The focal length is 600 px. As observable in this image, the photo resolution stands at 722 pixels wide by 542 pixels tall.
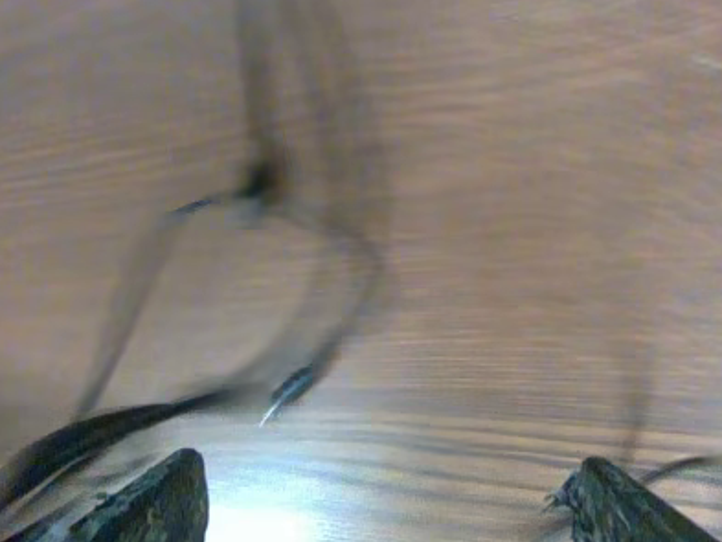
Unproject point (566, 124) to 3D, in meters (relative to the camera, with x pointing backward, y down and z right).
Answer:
(-0.236, -0.060, 0.084)

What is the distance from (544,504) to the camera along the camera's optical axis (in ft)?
0.80

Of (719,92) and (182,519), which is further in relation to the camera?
(719,92)

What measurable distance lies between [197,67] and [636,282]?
25.1cm

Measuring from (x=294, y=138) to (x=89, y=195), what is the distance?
0.507ft

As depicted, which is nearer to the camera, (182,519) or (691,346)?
(182,519)

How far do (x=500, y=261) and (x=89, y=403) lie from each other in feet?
0.90

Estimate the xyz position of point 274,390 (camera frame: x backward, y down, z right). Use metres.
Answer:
(-0.309, 0.061, -0.044)

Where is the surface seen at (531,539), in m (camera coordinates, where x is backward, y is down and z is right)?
(-0.246, 0.112, 0.072)

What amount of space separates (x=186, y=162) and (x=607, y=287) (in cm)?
23.0

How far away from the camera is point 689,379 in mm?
216

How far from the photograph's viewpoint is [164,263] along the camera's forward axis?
345 mm

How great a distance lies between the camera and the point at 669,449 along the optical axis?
0.22 metres

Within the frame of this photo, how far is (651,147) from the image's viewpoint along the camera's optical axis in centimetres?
22.1

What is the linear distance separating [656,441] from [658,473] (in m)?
0.01

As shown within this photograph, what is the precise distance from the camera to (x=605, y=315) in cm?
23.0

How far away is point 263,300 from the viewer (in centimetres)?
31.1

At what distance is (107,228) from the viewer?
0.37 m

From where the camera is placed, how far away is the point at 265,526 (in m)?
0.31

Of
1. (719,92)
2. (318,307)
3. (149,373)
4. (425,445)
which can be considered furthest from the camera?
(149,373)

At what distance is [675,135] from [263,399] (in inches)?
8.91

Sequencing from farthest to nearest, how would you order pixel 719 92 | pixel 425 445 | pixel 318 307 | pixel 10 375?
pixel 10 375, pixel 318 307, pixel 425 445, pixel 719 92

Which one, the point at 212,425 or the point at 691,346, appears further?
the point at 212,425
